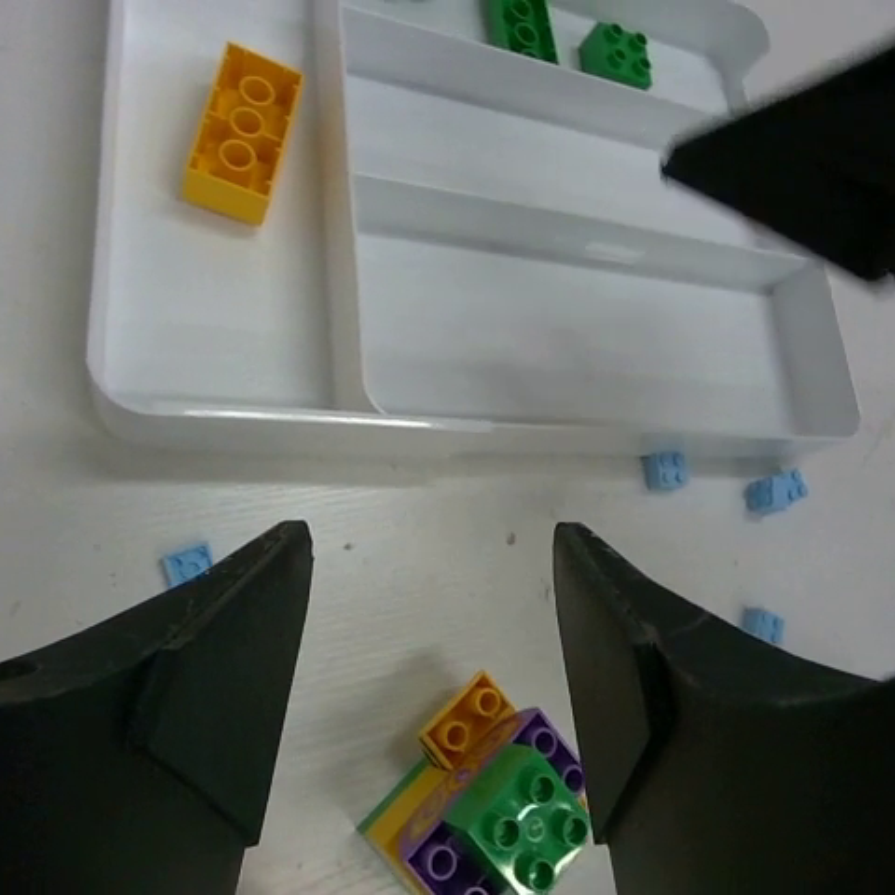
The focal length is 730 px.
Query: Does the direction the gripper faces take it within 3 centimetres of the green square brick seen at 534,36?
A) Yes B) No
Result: B
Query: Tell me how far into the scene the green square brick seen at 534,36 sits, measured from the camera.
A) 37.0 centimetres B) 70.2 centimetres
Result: A
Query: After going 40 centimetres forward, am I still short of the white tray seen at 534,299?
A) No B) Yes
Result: A
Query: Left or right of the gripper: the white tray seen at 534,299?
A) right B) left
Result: A
